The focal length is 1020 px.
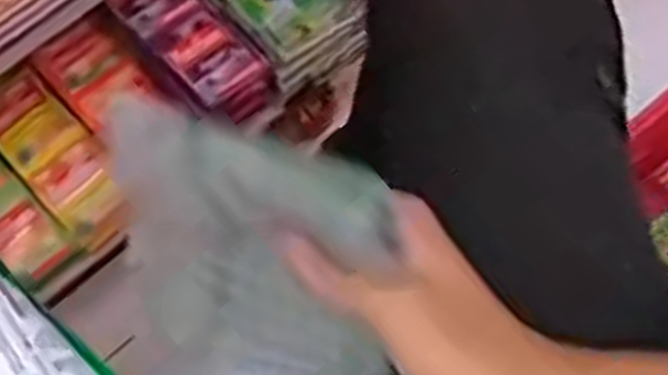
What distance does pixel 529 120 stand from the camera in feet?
2.120

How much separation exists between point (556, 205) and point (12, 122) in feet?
1.697

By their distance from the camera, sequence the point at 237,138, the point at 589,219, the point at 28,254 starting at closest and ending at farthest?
the point at 237,138 < the point at 589,219 < the point at 28,254

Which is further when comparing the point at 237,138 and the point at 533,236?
the point at 533,236

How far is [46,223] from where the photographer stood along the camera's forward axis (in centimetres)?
91.8

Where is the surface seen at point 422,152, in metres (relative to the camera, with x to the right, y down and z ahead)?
(0.060, -0.024, 0.698)

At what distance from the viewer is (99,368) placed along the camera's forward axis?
0.398 meters

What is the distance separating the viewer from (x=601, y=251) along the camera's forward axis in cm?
64.7

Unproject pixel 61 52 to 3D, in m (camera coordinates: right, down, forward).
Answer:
(-0.257, -0.128, 0.938)

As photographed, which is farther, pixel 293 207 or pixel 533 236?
pixel 533 236

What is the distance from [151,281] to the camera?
435 mm

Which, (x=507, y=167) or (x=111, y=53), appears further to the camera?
(x=111, y=53)

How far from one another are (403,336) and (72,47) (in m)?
0.647

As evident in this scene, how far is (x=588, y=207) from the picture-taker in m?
0.644

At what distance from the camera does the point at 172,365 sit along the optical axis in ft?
1.450

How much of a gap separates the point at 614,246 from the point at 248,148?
34.5 centimetres

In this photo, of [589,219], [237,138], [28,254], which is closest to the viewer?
[237,138]

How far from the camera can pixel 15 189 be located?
91.3cm

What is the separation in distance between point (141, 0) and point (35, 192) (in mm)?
201

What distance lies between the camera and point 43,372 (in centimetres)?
37.5

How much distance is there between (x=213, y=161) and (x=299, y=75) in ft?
2.021

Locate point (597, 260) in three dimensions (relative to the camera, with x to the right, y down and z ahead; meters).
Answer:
(0.163, 0.045, 0.652)

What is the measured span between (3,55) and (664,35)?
103.1 cm
